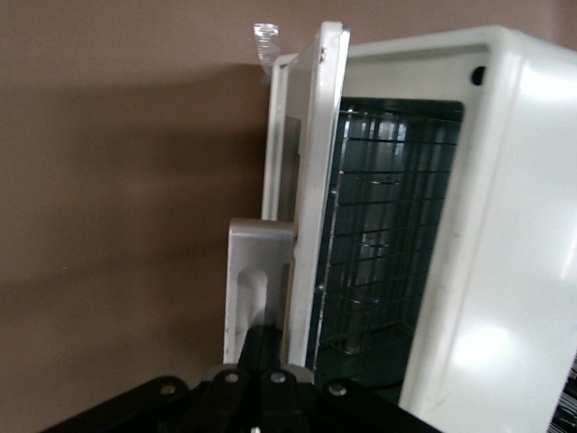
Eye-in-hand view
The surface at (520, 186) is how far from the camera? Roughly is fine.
Depth: 16 centimetres.

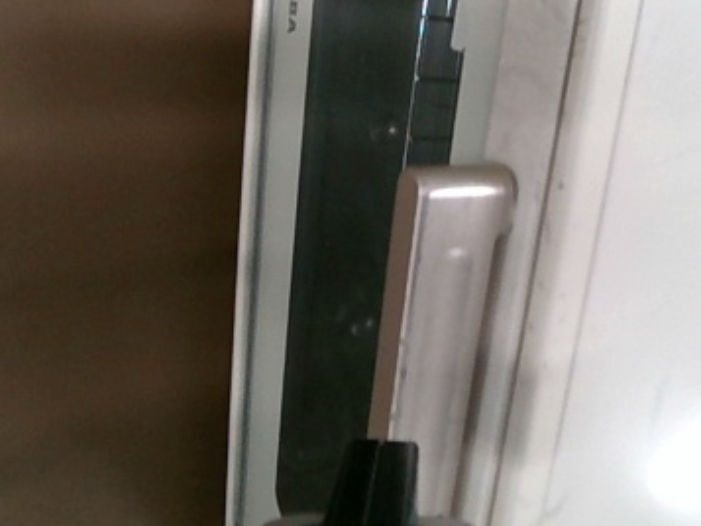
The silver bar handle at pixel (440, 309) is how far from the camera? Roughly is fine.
Depth: 18 centimetres.

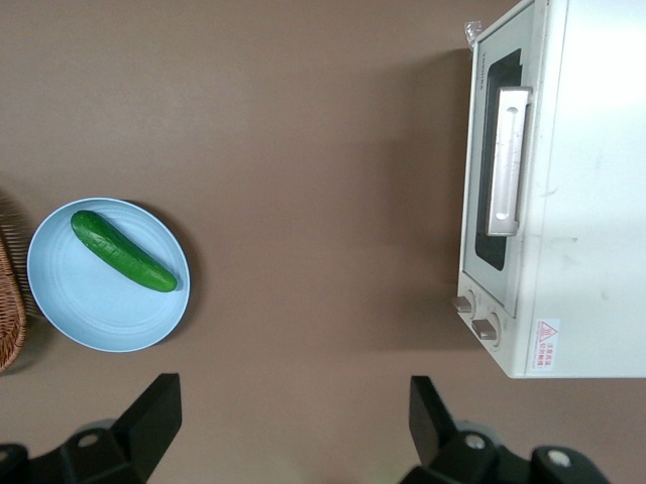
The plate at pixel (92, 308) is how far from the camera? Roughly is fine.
Depth: 56 centimetres.

